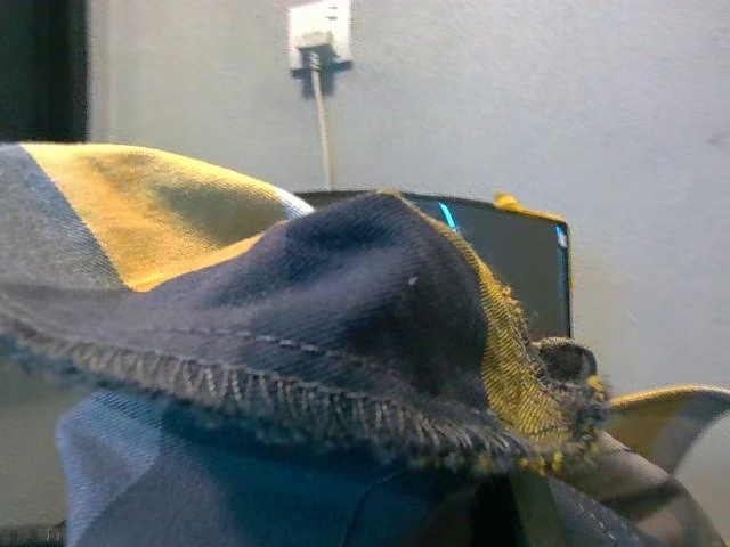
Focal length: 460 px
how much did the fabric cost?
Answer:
i can't tell the price from a photo.
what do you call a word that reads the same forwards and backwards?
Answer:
it's called a palindrome.
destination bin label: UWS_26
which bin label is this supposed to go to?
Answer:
it's supposed to go to UWS_26.
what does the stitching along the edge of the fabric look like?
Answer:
it's a row of zigzag-like overlock stitches with a frayed, fuzzy edge.
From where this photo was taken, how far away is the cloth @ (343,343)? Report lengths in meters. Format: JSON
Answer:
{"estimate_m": 0.066}
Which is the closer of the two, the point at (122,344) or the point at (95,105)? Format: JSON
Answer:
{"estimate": "point at (122,344)"}
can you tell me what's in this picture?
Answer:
a crumpled piece of fabric is bunched up close to the camera, with a dark panel and a plain wall behind it.
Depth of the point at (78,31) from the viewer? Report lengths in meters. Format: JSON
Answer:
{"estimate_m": 0.756}
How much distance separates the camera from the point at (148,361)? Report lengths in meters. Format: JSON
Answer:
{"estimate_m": 0.066}
